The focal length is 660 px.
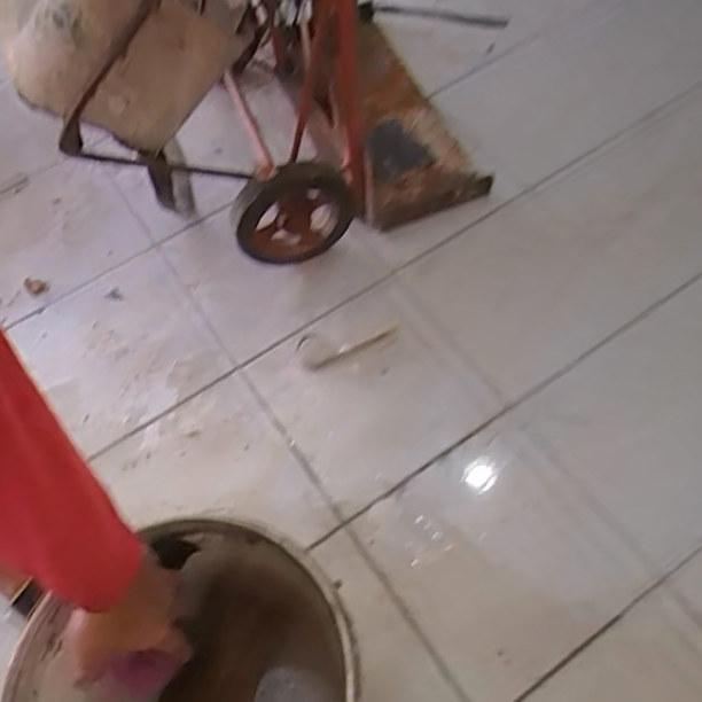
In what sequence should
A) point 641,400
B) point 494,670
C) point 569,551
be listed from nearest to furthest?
point 494,670
point 569,551
point 641,400

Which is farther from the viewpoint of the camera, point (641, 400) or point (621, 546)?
point (641, 400)

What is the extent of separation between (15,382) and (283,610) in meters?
0.467

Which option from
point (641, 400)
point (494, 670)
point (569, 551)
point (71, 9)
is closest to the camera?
point (71, 9)

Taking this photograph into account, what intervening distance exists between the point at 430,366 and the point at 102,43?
2.046ft

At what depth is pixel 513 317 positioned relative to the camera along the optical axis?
103.4cm

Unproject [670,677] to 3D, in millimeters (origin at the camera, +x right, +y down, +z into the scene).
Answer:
(409, 417, 847)

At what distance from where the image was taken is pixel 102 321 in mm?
1071

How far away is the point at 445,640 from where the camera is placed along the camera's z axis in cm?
84.6

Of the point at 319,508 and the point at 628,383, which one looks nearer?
the point at 319,508

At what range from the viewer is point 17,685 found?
57.8 cm

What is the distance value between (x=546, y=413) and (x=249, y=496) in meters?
0.450

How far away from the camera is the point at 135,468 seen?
964 millimetres

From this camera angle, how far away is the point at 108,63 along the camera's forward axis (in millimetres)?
762

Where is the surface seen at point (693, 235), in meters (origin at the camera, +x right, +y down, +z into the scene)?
(0.635, -0.214, 1.228)

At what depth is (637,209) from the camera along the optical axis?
48.68 inches

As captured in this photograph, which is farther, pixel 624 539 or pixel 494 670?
pixel 624 539

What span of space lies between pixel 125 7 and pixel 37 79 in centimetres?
14.8

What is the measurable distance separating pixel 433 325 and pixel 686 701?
0.609m

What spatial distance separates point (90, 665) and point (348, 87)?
0.786 meters

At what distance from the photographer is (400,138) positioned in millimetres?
1187

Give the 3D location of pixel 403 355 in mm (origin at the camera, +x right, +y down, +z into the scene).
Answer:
(83, 6, 1052)

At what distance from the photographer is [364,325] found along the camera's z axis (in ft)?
3.513
